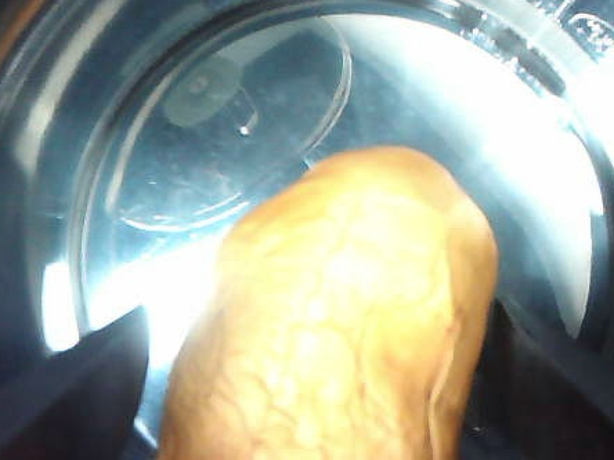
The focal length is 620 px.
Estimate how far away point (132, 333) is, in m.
0.111
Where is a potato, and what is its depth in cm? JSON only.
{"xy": [325, 366], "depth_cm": 8.7}
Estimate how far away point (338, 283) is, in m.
0.089
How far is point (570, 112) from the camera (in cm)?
14.6
